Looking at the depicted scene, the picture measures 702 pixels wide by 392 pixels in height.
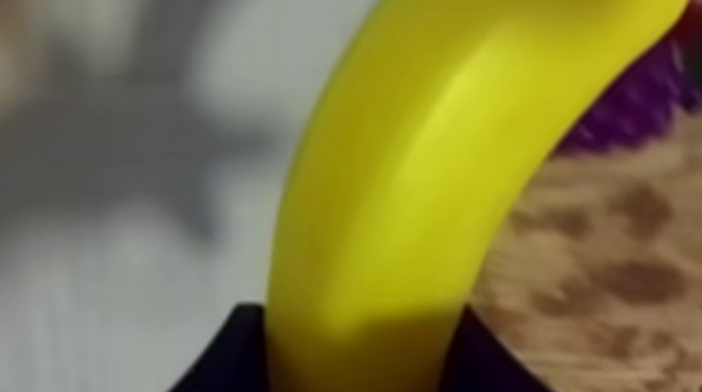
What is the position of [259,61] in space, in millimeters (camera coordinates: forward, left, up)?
(324, 42, 62)

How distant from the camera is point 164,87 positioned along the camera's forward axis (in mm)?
319

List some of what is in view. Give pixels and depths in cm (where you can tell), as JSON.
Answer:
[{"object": "banana", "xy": [457, 207]}, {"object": "wooden board", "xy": [675, 272], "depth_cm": 37.0}]

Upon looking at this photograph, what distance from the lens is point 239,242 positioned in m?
0.338

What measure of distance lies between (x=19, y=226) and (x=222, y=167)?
0.349 ft

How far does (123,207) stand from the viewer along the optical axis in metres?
0.327

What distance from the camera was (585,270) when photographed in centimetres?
36.4

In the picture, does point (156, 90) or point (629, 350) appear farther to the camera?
point (629, 350)

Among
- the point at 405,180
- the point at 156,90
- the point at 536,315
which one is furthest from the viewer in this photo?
the point at 536,315

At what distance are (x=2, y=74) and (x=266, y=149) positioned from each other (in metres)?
0.134

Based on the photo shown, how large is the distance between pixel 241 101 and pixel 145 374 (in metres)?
0.146

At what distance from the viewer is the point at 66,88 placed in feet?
1.027

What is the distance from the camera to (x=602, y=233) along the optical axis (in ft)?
1.186

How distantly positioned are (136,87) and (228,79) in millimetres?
43

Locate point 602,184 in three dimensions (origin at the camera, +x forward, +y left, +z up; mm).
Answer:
(357, -132, 6)

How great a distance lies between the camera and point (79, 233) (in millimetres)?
326

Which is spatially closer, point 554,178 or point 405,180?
point 405,180

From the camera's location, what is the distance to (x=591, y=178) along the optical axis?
0.356 meters
